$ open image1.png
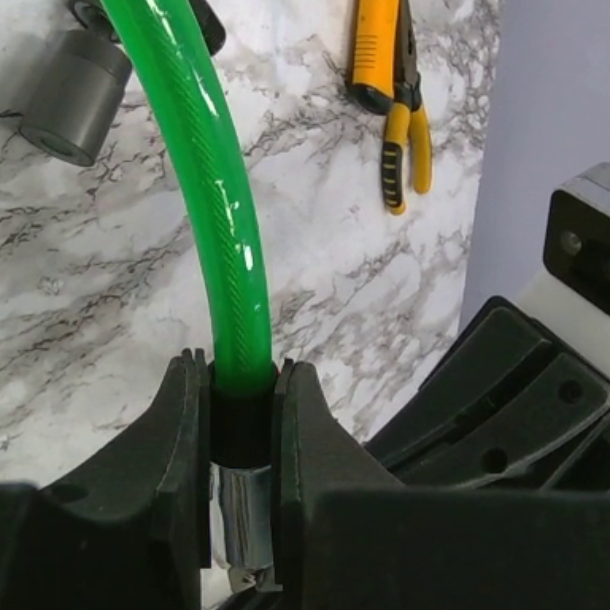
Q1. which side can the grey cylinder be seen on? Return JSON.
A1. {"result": "left"}

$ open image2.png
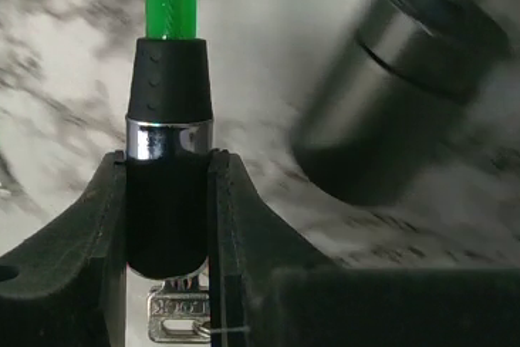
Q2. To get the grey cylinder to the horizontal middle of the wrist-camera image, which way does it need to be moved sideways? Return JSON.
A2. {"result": "left"}

